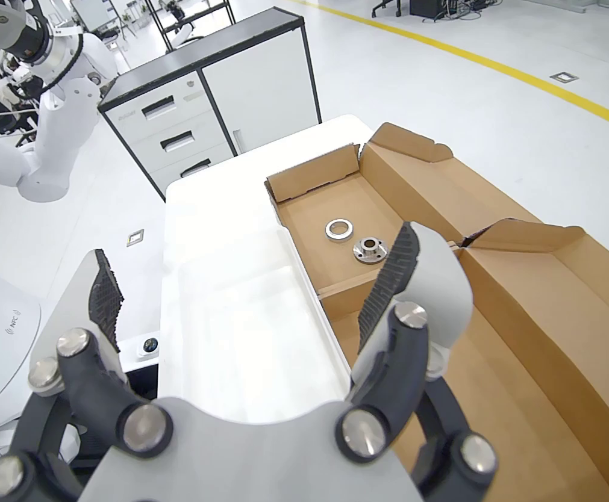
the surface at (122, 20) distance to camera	4497 mm
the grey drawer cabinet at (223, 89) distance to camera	923 mm
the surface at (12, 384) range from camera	337 mm
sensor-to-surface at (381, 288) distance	102 mm
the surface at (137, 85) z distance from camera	870 mm
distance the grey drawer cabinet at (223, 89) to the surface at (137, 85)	293 mm
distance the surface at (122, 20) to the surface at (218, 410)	6836 mm
